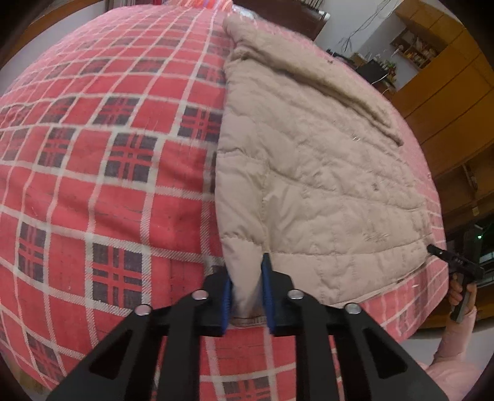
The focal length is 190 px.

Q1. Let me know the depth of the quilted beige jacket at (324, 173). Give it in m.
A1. That's 0.188 meters.

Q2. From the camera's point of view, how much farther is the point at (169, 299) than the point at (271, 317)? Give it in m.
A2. Around 0.042 meters, I think.

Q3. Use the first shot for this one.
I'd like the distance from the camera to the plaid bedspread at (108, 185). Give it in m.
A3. The camera is 0.118 meters from the plaid bedspread at (108, 185).

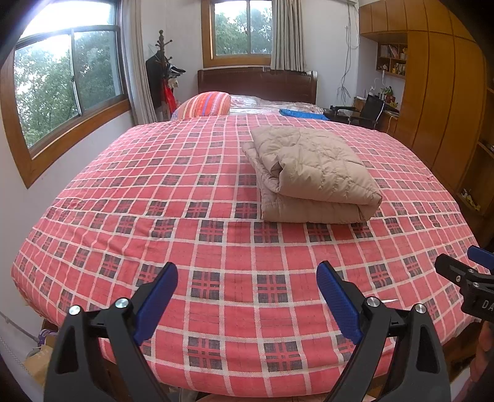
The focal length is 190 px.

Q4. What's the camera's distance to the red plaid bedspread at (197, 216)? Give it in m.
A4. The depth is 0.306 meters.

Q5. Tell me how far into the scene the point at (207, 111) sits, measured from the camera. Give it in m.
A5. About 1.370 meters.

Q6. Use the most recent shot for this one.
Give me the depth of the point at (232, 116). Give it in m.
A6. It's about 0.775 meters away.

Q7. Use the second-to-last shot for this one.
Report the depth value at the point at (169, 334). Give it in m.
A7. It's roughly 0.052 meters from the lens.

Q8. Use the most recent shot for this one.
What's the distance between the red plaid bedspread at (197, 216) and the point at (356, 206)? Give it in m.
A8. Best guess: 0.261 meters.

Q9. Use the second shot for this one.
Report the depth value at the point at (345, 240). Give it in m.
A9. It's 0.266 meters away.

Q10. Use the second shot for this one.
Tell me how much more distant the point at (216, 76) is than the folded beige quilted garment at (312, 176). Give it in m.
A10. By about 1.953 meters.

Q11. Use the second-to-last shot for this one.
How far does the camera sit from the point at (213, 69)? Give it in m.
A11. Roughly 0.204 meters.

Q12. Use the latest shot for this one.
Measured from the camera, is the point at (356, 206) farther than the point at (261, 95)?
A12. nope

